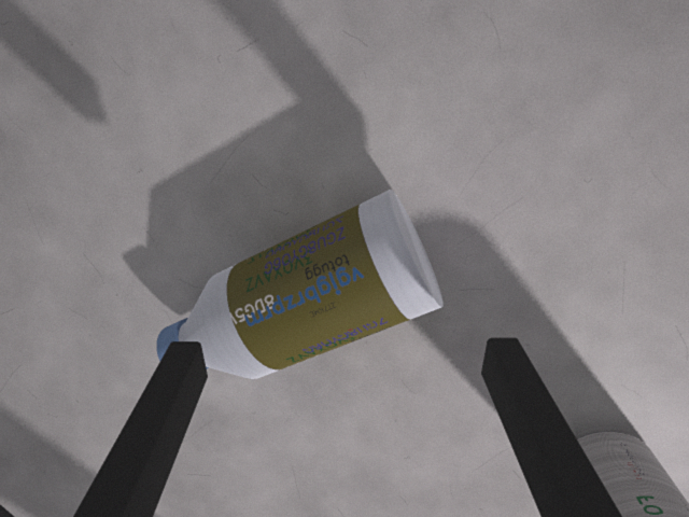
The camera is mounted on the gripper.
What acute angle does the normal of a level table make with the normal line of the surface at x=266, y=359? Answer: roughly 26°
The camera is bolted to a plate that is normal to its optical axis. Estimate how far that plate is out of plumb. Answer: roughly 69°
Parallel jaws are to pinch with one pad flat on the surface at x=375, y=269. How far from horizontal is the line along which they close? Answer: roughly 77°
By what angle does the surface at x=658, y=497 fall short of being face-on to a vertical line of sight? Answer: roughly 90°
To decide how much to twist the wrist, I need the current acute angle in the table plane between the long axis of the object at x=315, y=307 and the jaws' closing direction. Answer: roughly 27°
